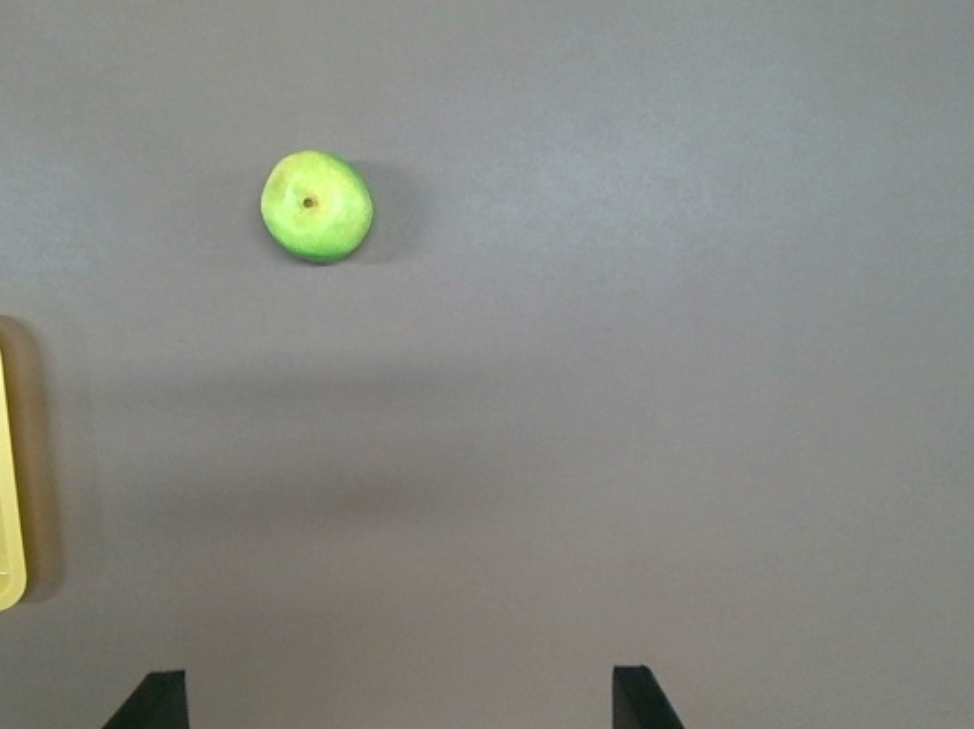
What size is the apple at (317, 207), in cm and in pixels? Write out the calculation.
Actual size: about 8.2 cm
Edges: (276, 165), (357, 247)
Size in the image = sqrt((357 - 276)^2 + (247 - 165)^2) = 115 px
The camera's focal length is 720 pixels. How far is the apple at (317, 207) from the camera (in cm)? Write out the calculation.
Distance from the camera = focal length * actual size / size in the image = 720 * 8.2 / 115 = 51.3 cm
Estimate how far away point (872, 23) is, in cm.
53.8
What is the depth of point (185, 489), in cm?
63.7
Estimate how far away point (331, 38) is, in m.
0.558
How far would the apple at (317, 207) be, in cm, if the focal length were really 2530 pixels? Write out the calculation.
Distance from the camera = focal length * actual size / size in the image = 2530 * 8.2 / 115 = 180.4 cm
